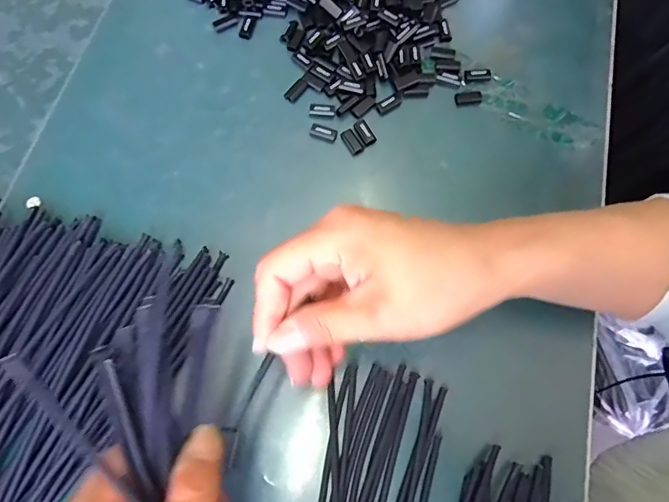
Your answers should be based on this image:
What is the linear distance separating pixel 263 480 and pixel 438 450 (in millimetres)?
107

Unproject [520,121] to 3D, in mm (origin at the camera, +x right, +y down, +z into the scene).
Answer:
(141, -99, 341)

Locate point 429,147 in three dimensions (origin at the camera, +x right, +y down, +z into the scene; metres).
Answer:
(0.071, -0.078, 0.338)

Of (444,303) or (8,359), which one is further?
(8,359)

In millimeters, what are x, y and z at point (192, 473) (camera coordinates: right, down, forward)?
(-59, 93, 187)

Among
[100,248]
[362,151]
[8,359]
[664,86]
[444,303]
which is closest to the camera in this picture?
[444,303]

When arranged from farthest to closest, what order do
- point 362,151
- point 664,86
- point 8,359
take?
point 664,86, point 362,151, point 8,359

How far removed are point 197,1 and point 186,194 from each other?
0.180 m

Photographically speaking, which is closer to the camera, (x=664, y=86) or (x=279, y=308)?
(x=279, y=308)

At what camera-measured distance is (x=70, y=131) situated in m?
0.335

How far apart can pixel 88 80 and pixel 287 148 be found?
0.169 meters

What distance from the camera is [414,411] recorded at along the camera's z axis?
0.275 metres

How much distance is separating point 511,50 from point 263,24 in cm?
20.2

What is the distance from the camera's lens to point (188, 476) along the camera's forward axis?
186 millimetres

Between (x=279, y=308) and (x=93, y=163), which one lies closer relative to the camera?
(x=279, y=308)

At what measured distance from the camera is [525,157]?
333 millimetres

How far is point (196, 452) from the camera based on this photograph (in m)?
0.196

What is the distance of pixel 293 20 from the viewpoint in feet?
1.208

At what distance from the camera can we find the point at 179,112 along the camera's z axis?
34.3cm

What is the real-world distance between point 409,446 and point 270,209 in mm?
182

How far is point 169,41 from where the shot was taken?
368mm

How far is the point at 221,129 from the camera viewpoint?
338 millimetres

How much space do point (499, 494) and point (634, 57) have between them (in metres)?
0.478
